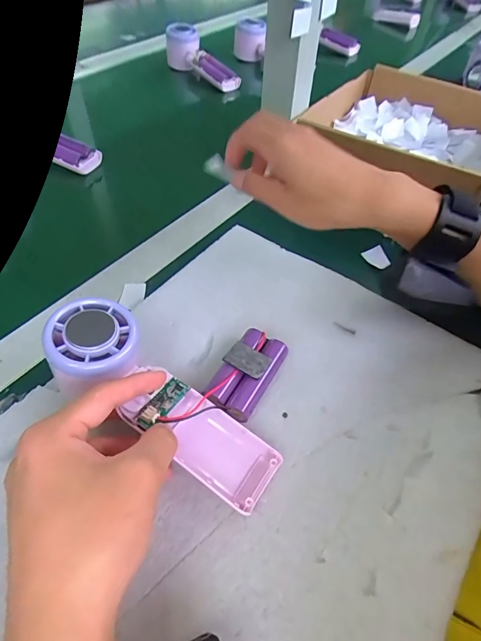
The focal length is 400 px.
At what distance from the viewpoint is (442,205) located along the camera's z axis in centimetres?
28.5

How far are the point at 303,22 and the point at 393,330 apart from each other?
0.290 meters

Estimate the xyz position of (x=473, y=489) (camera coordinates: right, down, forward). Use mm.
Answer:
(143, 104, 243)

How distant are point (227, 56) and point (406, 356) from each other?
66.2 centimetres

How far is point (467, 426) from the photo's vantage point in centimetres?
27.4

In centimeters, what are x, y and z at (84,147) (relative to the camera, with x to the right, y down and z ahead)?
(-18.7, -20.8, 47.4)

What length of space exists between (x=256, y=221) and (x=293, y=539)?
27.3cm

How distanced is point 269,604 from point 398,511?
92mm

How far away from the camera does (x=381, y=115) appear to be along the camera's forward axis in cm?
51.2

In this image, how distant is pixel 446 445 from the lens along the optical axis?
26.4 cm

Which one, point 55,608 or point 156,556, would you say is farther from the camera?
point 156,556

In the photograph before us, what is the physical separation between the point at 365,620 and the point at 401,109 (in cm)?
54.0

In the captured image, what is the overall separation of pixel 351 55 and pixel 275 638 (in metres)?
0.860

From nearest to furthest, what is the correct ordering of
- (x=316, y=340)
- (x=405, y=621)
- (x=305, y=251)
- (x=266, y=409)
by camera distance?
(x=405, y=621) < (x=266, y=409) < (x=316, y=340) < (x=305, y=251)

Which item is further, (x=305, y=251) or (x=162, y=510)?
(x=305, y=251)

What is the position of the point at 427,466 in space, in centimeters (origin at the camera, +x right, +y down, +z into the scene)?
(12.0, 9.4, 25.3)

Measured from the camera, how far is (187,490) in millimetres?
243

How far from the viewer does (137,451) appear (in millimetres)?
196

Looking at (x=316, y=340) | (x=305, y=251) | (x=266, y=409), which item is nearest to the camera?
(x=266, y=409)

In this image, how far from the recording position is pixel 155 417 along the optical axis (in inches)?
9.35

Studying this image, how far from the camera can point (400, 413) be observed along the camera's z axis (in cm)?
27.8

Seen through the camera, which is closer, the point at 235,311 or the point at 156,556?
the point at 156,556

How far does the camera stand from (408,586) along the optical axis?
21.3 centimetres
